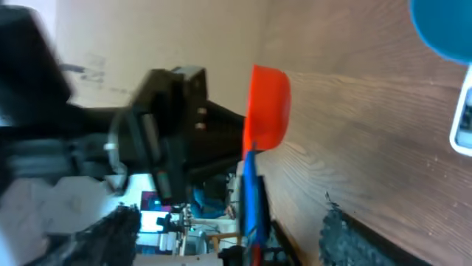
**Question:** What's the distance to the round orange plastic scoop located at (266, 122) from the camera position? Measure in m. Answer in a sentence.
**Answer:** Measured from the camera, the round orange plastic scoop located at (266, 122) is 0.150 m away.

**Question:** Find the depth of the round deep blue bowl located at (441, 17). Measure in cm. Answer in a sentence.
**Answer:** The round deep blue bowl located at (441, 17) is at a depth of 19.7 cm.

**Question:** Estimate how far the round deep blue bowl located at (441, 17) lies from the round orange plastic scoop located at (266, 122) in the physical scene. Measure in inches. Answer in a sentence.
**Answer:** The round deep blue bowl located at (441, 17) lies at a distance from the round orange plastic scoop located at (266, 122) of about 7.2 in.

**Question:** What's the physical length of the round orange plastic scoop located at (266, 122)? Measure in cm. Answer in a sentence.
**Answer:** The longest visible dimension of the round orange plastic scoop located at (266, 122) is 5.3 cm.

